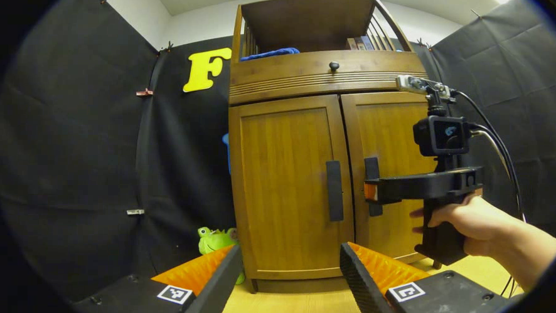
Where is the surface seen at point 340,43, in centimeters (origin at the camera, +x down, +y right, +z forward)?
(-67.7, 32.3, 86.5)

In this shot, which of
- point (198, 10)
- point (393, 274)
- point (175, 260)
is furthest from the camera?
point (198, 10)

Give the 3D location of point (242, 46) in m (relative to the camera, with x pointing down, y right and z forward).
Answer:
(-0.533, -0.157, 0.728)

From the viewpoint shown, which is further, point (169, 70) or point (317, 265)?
point (169, 70)

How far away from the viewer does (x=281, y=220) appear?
1.508ft

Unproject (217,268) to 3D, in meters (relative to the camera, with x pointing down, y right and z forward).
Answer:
(0.082, -0.040, 0.107)

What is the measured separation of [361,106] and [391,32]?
1161mm

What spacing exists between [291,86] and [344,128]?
0.591ft

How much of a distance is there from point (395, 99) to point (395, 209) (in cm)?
31.7

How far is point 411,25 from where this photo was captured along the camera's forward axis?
1.020m

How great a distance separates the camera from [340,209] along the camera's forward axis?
0.406 meters

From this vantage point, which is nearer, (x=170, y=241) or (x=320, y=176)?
(x=320, y=176)

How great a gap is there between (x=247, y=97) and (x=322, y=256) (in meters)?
0.502

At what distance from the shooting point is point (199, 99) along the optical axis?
0.989 m

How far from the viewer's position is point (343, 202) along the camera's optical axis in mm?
436

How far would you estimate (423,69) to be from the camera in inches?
16.29

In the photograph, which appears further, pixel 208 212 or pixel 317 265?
pixel 208 212

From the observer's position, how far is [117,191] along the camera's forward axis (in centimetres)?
70.3

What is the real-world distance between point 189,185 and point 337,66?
89.4 centimetres

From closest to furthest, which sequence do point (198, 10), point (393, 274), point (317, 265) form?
point (393, 274) → point (317, 265) → point (198, 10)

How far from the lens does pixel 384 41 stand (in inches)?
23.93

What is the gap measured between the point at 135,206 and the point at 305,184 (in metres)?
0.889

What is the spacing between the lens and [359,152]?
0.440 metres
